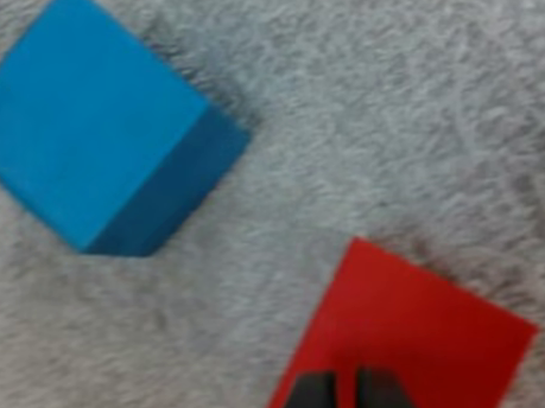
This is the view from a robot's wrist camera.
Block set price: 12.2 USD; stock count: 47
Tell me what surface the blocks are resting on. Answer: The blocks are resting on a mottled grey surface.
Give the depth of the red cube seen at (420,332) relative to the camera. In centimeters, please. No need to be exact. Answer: 13 centimeters
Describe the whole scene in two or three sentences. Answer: A blue block and a red block rest on a mottled grey surface, seen from above. The blue one is at the upper left and the red one is at the lower right, partly cut off by the bottom of the frame. Dark gripper tips show at the bottom edge, in front of the red block.
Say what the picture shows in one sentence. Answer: The picture is a slightly blurry close view of two coloured blocks, one blue and one red, on a speckled grey surface, with dark gripper tips at the bottom edge.
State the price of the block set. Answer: 12.2 USD
